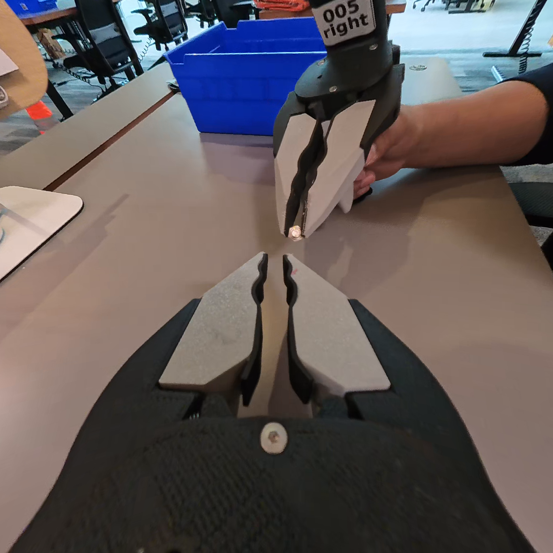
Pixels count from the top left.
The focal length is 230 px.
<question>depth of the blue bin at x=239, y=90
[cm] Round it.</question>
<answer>33 cm</answer>
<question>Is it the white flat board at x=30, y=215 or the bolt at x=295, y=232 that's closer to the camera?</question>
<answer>The bolt</answer>
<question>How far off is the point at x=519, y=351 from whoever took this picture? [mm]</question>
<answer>167 mm</answer>
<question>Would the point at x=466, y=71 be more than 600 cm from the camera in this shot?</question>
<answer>No</answer>
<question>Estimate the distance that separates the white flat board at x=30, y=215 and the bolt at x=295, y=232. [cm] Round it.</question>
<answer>36 cm</answer>
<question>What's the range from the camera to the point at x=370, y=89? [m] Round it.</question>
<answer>0.16 m</answer>
